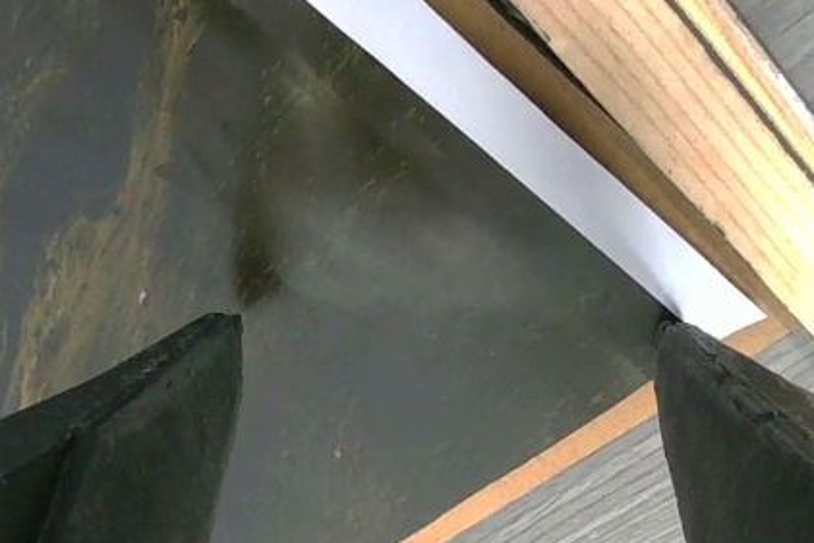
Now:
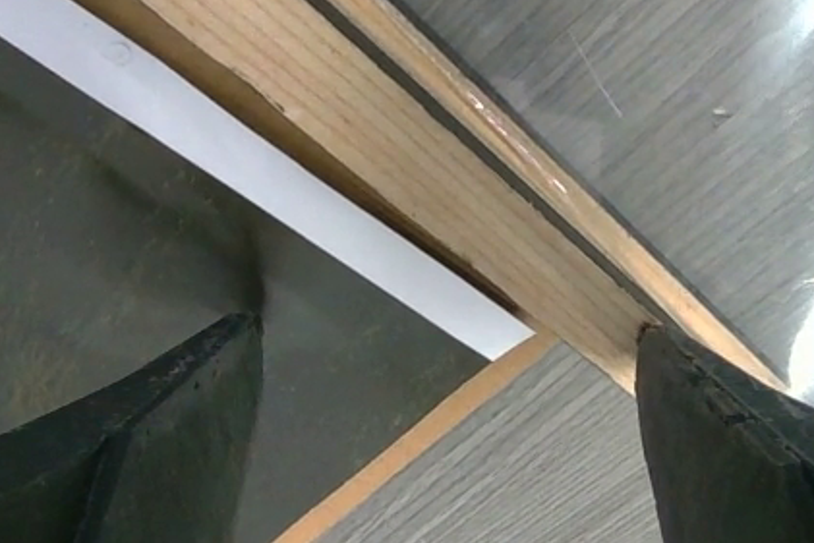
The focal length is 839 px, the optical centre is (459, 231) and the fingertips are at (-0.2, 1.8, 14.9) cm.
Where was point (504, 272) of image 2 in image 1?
[757, 245]
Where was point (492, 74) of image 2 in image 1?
[760, 25]
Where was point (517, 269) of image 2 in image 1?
[771, 243]
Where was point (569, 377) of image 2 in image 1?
[799, 368]
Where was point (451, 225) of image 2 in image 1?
[709, 186]
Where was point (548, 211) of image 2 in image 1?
out of view
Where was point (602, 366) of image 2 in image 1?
out of view
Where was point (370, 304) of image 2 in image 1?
[588, 269]
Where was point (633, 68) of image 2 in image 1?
out of view
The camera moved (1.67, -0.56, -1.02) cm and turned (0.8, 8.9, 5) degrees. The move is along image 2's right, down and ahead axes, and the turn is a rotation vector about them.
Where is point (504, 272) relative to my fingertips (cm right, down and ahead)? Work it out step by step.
Match in image 1: (757, 245)
Lens distortion: small
Without the rotation = (757, 245) rotated by (-0.8, -8.9, -5) degrees = (618, 236)
Parallax in x = 618 - 504 = 114 px
Pixels from centre = 618 - 459 = 159 px
Depth = (focal length × move right - pixels from centre × move ahead) / parallax = (839 × 1.67 - 159 × (-1.02)) / 114 = (1401.13 - (-162.18)) / 114 = 1563.31 / 114 = 13.7 cm
Right of the camera = (x - centre x) × depth / focal length = (504 - 459) × 13.7 / 839 = 0.7 cm
Down from the camera = (y - centre y) × depth / focal length = (272 - 231) × 13.7 / 839 = 0.7 cm
From the fingertips = (right, down, depth) - fingertips = (0.7, 0.7, 13.7) - (-0.2, 1.8, 14.9) = (0.9, -1.1, -1.2) cm
If I closed now, would that point be between the fingertips? maybe
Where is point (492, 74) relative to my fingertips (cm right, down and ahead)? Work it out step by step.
Match in image 1: (760, 25)
Lens distortion: small
Without the rotation = (760, 25) rotated by (-0.8, -8.9, -5) degrees = (602, 27)
Parallax in x = 602 - 492 = 110 px
Pixels from centre = 602 - 459 = 143 px
Depth = (focal length × move right - pixels from centre × move ahead) / parallax = (839 × 1.67 - 143 × (-1.02)) / 110 = (1401.13 - (-145.86)) / 110 = 1546.99 / 110 = 14.1 cm
Right of the camera = (x - centre x) × depth / focal length = (492 - 459) × 14.1 / 839 = 0.6 cm
Down from the camera = (y - centre y) × depth / focal length = (74 - 231) × 14.1 / 839 = -2.6 cm
From the fingertips = (right, down, depth) - fingertips = (0.6, -2.6, 14.1) - (-0.2, 1.8, 14.9) = (0.8, -4.4, -0.8) cm
If I closed now, would that point be between the fingertips? no
